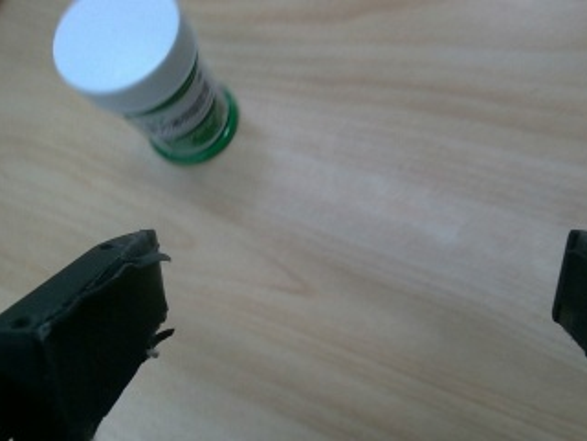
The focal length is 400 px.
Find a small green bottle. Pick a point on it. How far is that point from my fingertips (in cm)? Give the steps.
Where the fingertips would meet: at (357, 251), depth: about 11.2 cm
Small green bottle: at (127, 59), depth: about 11.4 cm
Forward = object depth - fingertip depth = 11.4 - 11.2 = 0.2 cm
Right of the fingertips: about -6.6 cm
Down from the fingertips: about -5.5 cm
Straight-line distance = sqrt(forward^2 + right^2 + down^2) = sqrt(0.2^2 + (-6.6)^2 + (-5.5)^2) = 8.6 cm
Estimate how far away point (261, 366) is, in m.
0.139
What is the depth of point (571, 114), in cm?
14.7
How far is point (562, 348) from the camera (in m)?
0.128
